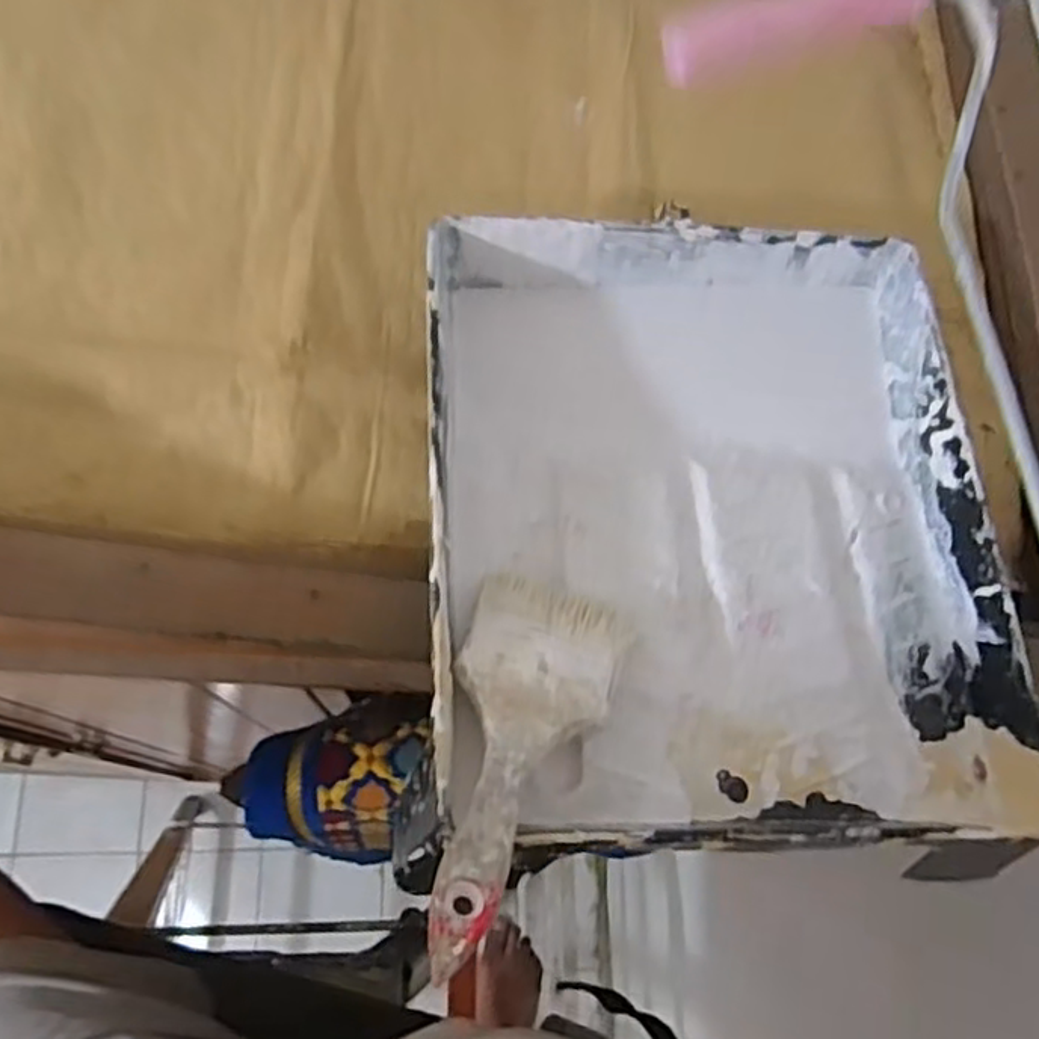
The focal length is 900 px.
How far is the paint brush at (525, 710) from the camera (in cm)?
39.0
